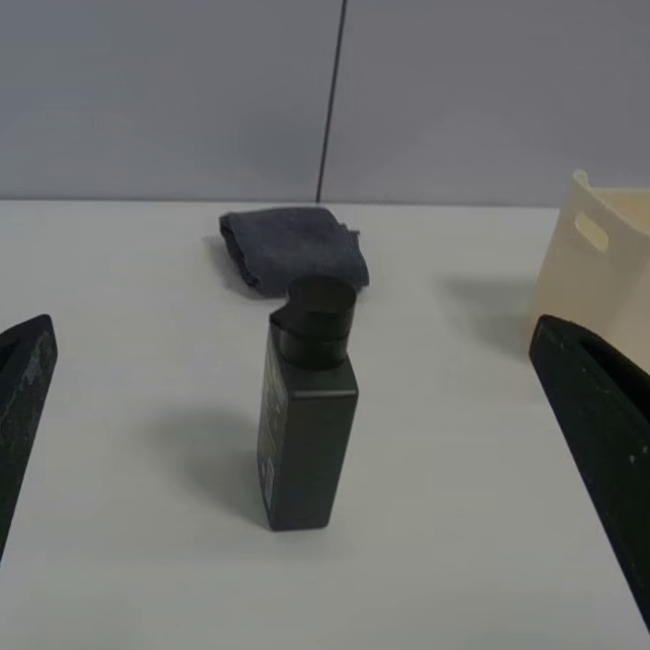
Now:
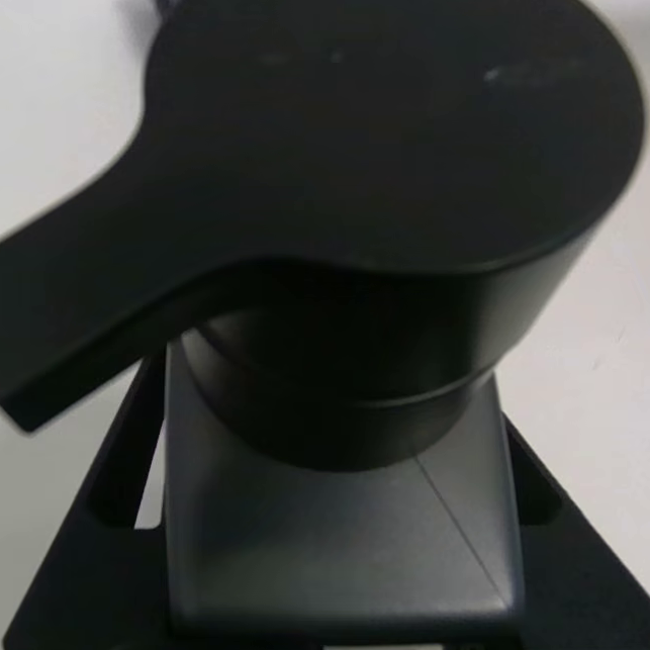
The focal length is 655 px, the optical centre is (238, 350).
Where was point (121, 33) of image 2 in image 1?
[211, 249]
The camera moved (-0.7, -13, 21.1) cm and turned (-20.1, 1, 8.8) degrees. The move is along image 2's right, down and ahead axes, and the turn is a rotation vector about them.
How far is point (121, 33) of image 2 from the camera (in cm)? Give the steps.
Same point in image 1: (211, 249)
Lens distortion: small
Without the rotation = (211, 249) rotated by (20.1, -1, -8.8) degrees = (159, -3)
Shift in x = 159 - 121 = 38 px
Pixels from centre = 159 - 238 = -79 px
Depth = (focal length * move right - pixels from centre * move ahead) / shift = (655 * (-0.7) - (-79) * 21.1) / 38 = (-458.5 - (-1666.9)) / 38 = 1208.4 / 38 = 31.8 cm
